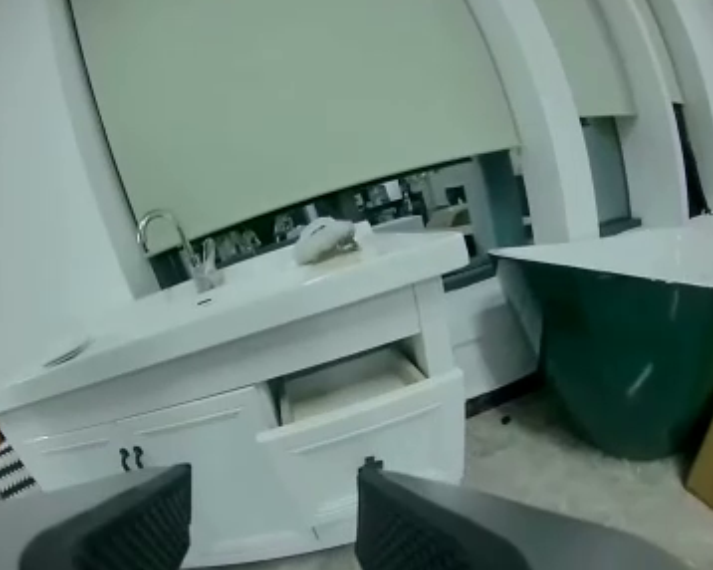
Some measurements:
Can you tell if the point at column 395, row 335 is more than 30 centimeters away from the camera? Return a boolean.
Answer: true
What distance is the point at column 305, row 399 from the camera at (centimeters)? Just the number.
Answer: 56.1
How far into the scene is the point at column 138, row 445, counting from the camera (centimeters)? Just the number.
Answer: 43.0
Give the 3D distance separating the point at column 138, row 445 and the point at column 395, row 335. (in centimeters) Just the number.
Answer: 53.8
What is the distance between the camera and the point at column 112, row 232 (centimeters)? Just the number.
Answer: 78.2
depth check: the point at column 180, row 393 vs the point at column 214, row 96, which is farther
Answer: point at column 214, row 96
The point at column 449, row 425: more than 32 centimeters from the lens or not? Return a boolean.
Answer: true
Please compute the straight-line distance between the point at column 180, row 393 and the point at column 112, row 232. (in centimeters) Just the number.
Answer: 71.7
